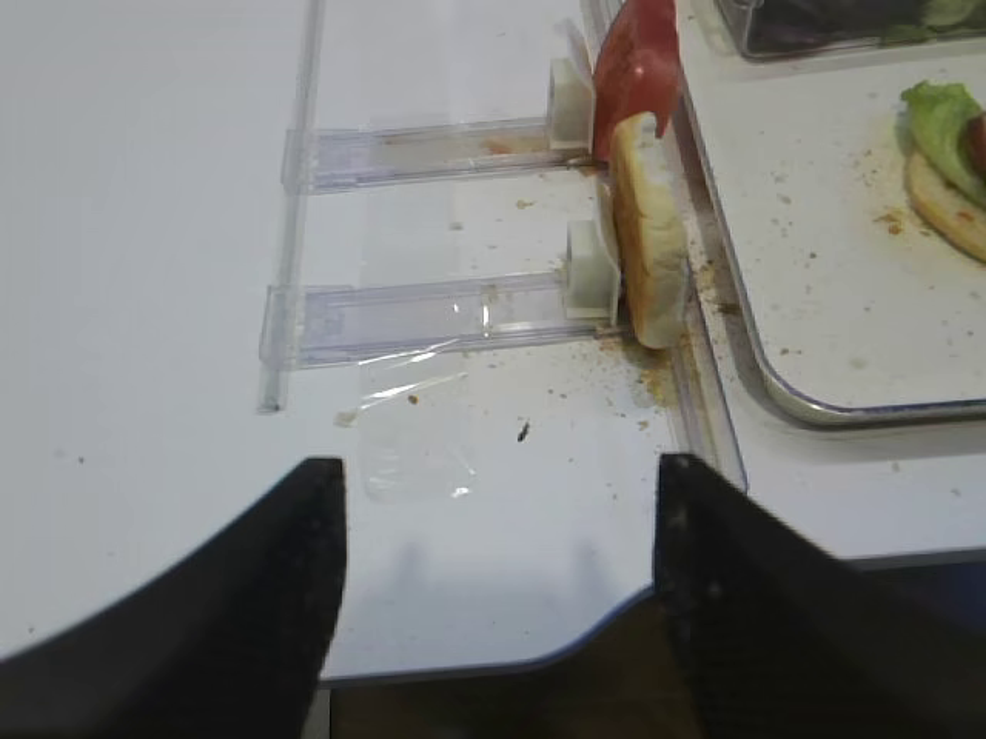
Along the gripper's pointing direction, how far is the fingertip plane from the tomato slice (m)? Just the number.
0.240
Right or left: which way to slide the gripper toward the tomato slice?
right
